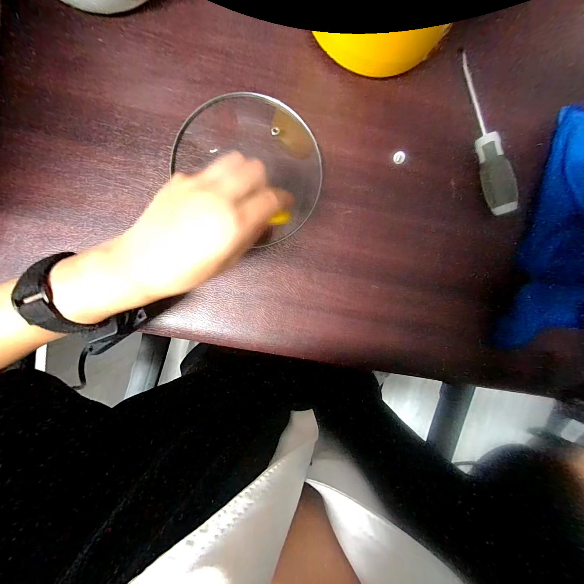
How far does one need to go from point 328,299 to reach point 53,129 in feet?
1.117

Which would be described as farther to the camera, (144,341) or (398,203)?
(144,341)

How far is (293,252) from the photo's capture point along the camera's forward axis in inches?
11.73

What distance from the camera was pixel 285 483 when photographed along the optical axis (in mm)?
160

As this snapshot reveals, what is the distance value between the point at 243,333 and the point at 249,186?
168 millimetres

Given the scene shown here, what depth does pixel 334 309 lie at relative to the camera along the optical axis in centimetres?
30.6

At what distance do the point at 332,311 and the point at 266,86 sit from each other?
25.7 centimetres

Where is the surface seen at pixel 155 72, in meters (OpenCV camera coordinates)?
(-0.143, -0.230, 0.276)

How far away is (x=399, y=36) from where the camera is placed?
0.266 meters

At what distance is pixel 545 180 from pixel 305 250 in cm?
28.8

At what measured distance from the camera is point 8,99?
0.876 ft

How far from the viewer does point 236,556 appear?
12.3 cm

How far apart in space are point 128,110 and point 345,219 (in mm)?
258

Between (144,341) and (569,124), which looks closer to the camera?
(569,124)

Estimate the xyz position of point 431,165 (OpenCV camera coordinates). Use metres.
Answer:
(0.160, -0.144, 0.301)

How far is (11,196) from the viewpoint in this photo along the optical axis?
27.0cm

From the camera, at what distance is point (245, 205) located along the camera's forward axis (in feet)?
0.606

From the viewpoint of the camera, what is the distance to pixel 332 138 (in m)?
0.294

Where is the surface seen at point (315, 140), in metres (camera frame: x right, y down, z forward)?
(0.026, -0.167, 0.289)

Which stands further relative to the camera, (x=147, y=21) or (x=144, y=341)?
(x=144, y=341)

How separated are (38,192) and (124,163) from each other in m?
0.092
